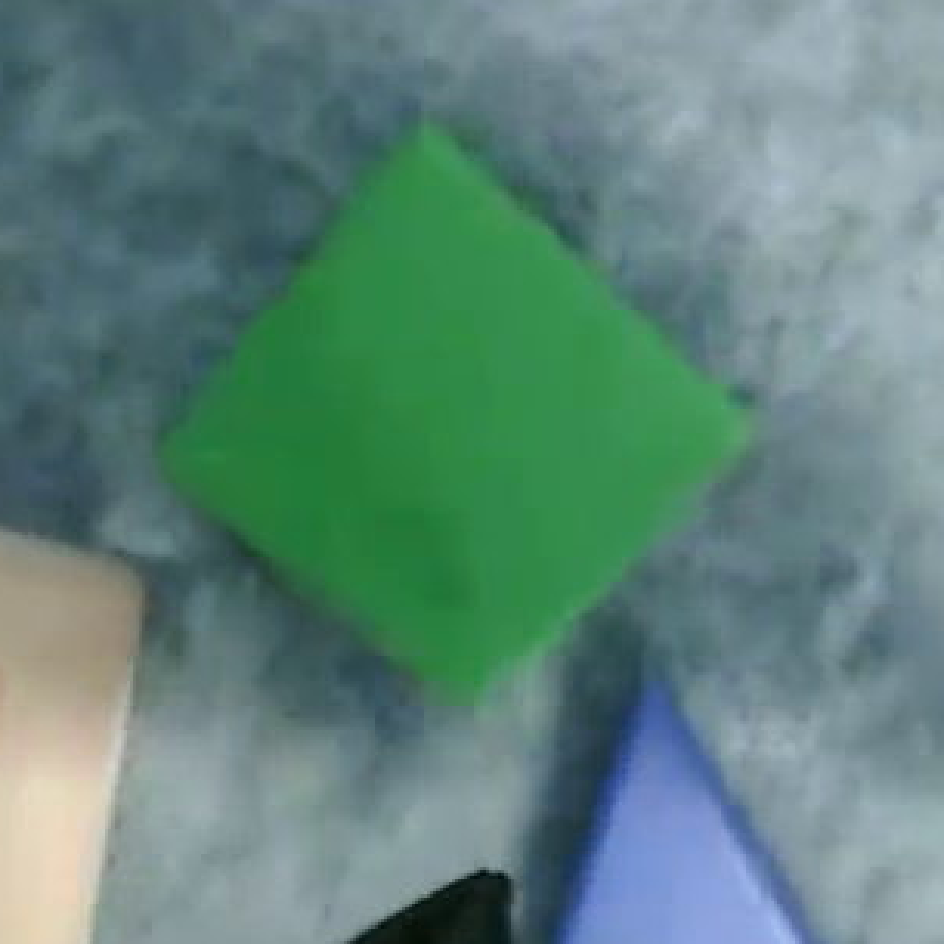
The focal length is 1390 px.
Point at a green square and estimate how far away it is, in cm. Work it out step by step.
Location: (453, 437)
Edges: (288, 291), (611, 584)
Span in the image = √((611 - 288)² + (584 - 291)²) = 436 px
Real span ≈ 3.5 cm
Depth = focal length × real span / span in the image = 1390 × 3.5 / 436 = 11.2 cm
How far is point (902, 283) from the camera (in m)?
0.117
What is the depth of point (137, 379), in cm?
12.1
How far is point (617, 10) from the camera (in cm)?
11.0
